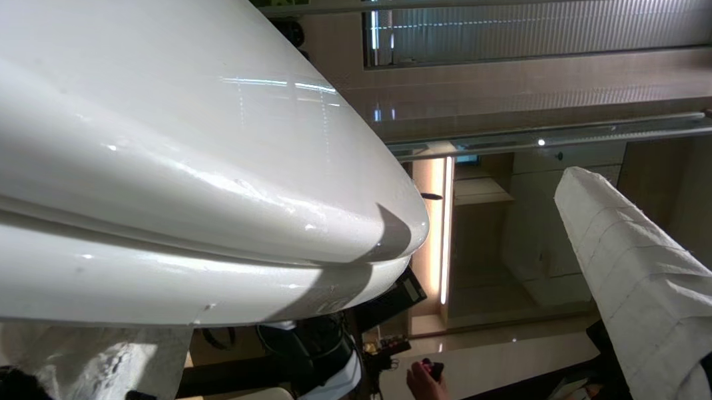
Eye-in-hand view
how far is it the surface at (511, 77) to the surface at (680, 100)
Answer in a sentence. Answer: My estimate is 0.58 meters.
Tell me the distance from the viewpoint to the surface at (511, 77). Answer in a sentence. Answer: Its depth is about 1.58 meters.
What's the z-distance of the surface at (522, 43) from the camera? Tell me briefly. Answer: Close to 1.56 meters.
I'd like the distance from the camera to the surface at (344, 38). Tell me briefly. Answer: Close to 1.45 meters.
